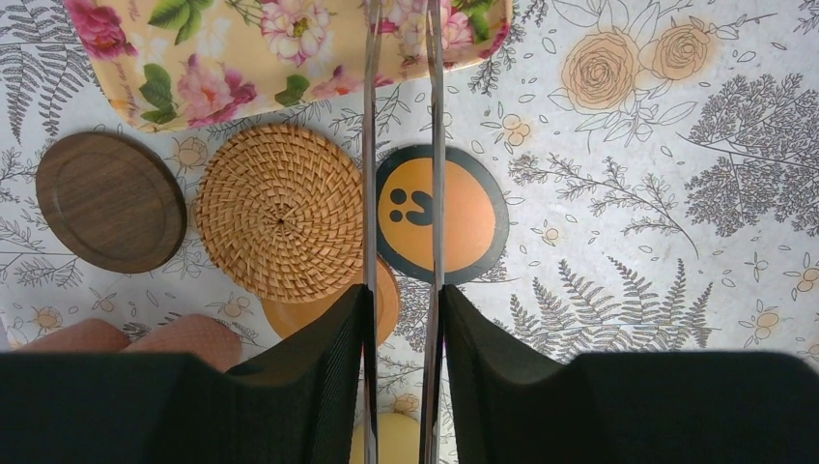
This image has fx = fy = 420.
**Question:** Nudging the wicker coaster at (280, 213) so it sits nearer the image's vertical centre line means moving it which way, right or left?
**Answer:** right

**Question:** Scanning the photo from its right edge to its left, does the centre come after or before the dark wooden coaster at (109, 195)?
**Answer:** before

